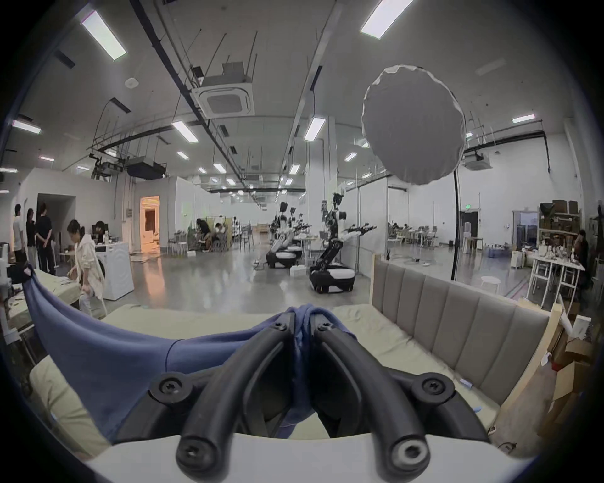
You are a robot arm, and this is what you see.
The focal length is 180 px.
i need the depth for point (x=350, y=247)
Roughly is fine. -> Around 398 cm.
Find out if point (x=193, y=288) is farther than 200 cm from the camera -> yes
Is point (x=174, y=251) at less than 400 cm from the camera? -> no
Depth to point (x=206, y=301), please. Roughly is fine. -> I'd say 231 cm.
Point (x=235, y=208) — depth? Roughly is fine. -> Somewhere near 783 cm.
